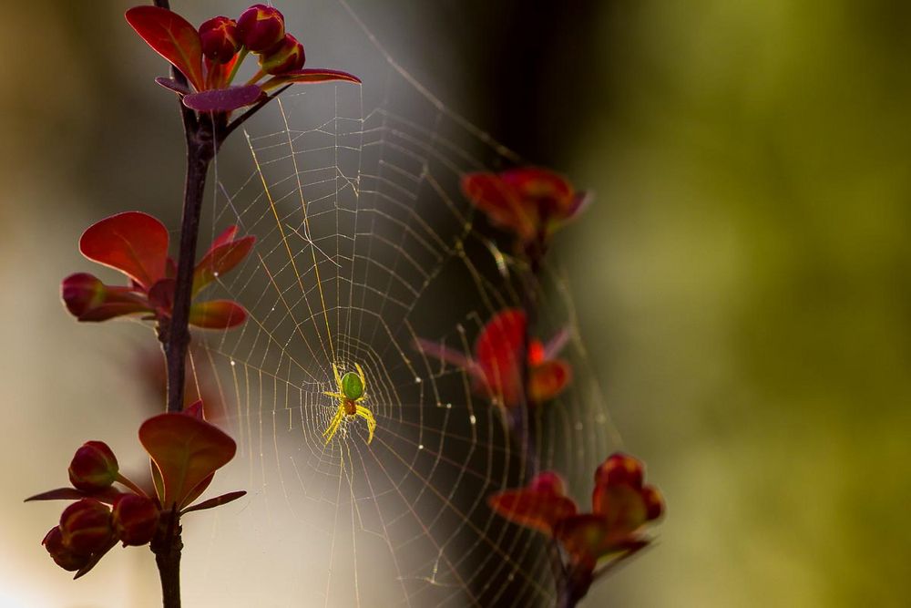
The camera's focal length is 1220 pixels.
the red plant sprig at pixel x=132, y=505–the red flower bud at pixel x=87, y=527 distance: 6 millimetres
the surface at x=285, y=50 distance from lens: 148 millimetres
which farther the red flower bud at pixel x=87, y=527 vs the surface at x=202, y=315: the surface at x=202, y=315
the red plant sprig at pixel x=132, y=505 z distance from camera: 132 millimetres
depth at the surface at x=148, y=237: 155 millimetres
